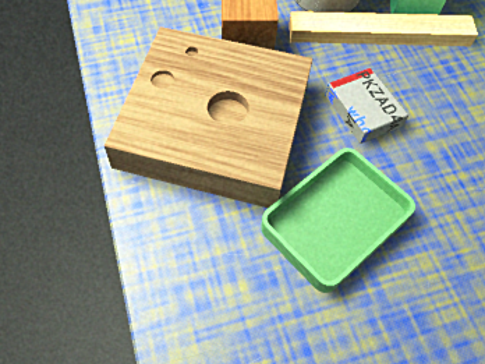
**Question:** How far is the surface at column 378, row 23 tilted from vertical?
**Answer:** 90°

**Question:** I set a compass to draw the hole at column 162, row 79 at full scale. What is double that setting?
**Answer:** 2 centimeters

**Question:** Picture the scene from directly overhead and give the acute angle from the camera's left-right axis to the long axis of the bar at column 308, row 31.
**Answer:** 0°

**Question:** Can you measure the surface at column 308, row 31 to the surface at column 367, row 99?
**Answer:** 9 centimeters

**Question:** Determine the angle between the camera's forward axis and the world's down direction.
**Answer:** 29°

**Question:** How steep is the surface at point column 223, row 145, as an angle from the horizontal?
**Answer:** 0°

